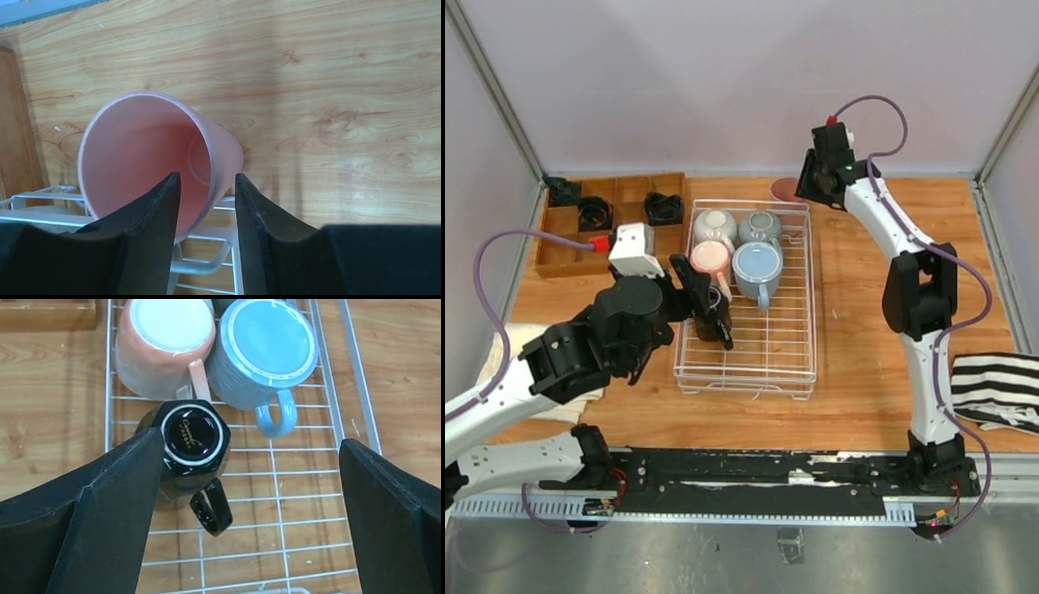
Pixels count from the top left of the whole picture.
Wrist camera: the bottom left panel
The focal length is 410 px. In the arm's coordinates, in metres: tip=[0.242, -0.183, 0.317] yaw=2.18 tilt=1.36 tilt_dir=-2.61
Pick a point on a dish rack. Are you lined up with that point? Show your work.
Dish rack: at (301, 495)
Where the gripper would land if lowered vertically: (143, 541)
Gap right in the image ≈ 0.175 m
Gap up in the image ≈ 0.064 m
Image right, in the arm's axes = (cos(yaw), sin(yaw)) = (cos(2.18), sin(2.18)) = (-0.572, 0.820)
Image up, in the arm's axes = (-sin(yaw), cos(yaw)) = (-0.820, -0.572)
Move = gap right × image right + gap up × image up = 0.175 × (-0.572, 0.820) + 0.064 × (-0.820, -0.572) = (-0.153, 0.107) m
Target = tip + move = (0.242, -0.183) + (-0.153, 0.107) = (0.089, -0.076) m
Length of the move = √((-0.153)² + 0.107²) = 0.187 m
Lined up (within 0.02 m)? 0.187 ≥ 0.02, so no
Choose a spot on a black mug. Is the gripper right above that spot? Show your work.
Black mug: at (189, 443)
Where the gripper would land if lowered vertically: (143, 541)
Gap right in the image ≈ 0.006 m
Gap up in the image ≈ 0.051 m
Image right, in the arm's axes = (cos(yaw), sin(yaw)) = (cos(2.18), sin(2.18)) = (-0.572, 0.820)
Image up, in the arm's axes = (-sin(yaw), cos(yaw)) = (-0.820, -0.572)
Move = gap right × image right + gap up × image up = 0.006 × (-0.572, 0.820) + 0.051 × (-0.820, -0.572) = (-0.045, -0.024) m
Target = tip + move = (0.242, -0.183) + (-0.045, -0.024) = (0.197, -0.207) m
Length of the move = √((-0.045)² + (-0.024)²) = 0.051 m
Lined up (within 0.02 m)? 0.051 ≥ 0.02, so no
